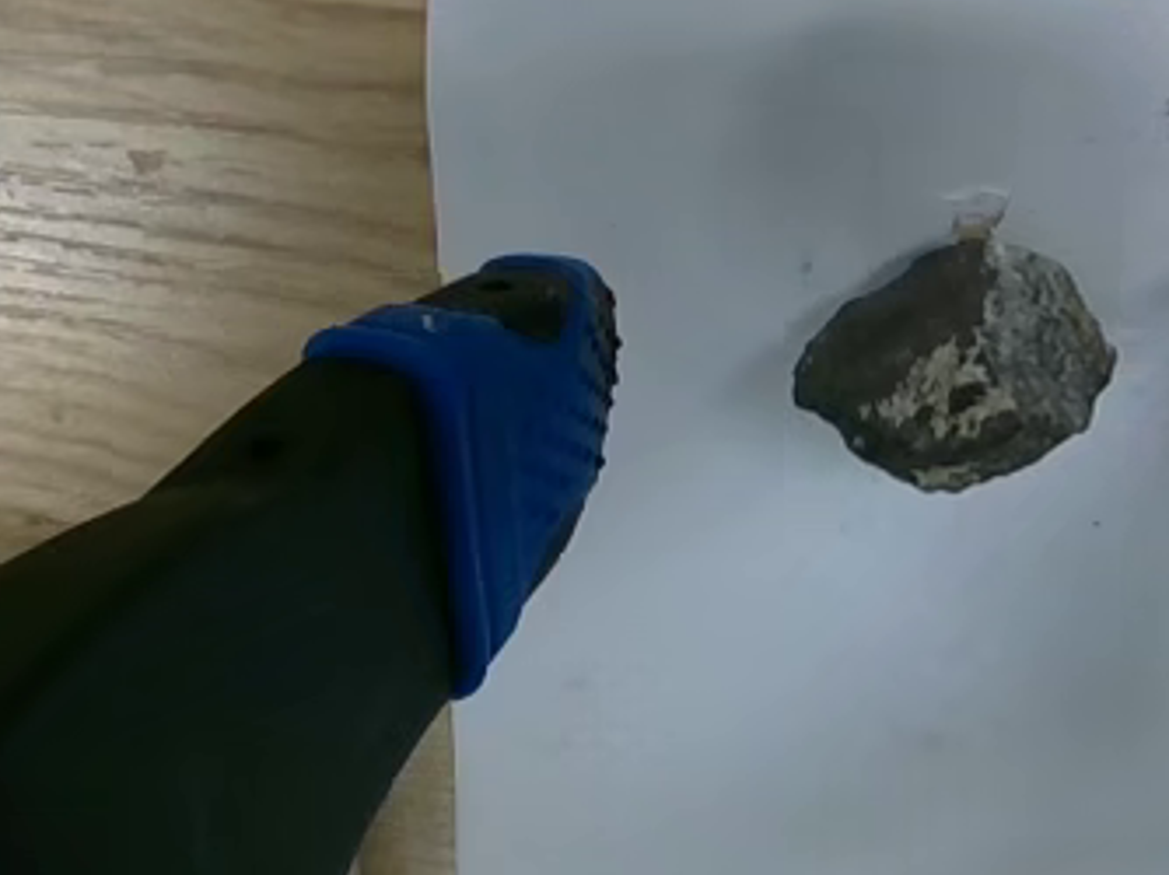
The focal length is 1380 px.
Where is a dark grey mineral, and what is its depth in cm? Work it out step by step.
Pixel: (950, 376)
Edges: (849, 439), (1081, 295)
Apparent span = sqrt((1081 - 849)^2 + (439 - 295)^2) = 273 px
Physical span: about 2.5 cm
Depth = focal length * physical span / apparent span = 1380 * 2.5 / 273 = 12.6 cm
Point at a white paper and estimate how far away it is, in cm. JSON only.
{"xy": [1013, 796], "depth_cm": 15.7}
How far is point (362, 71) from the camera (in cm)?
12.7
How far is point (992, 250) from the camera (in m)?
0.122
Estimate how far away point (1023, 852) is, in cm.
16.0
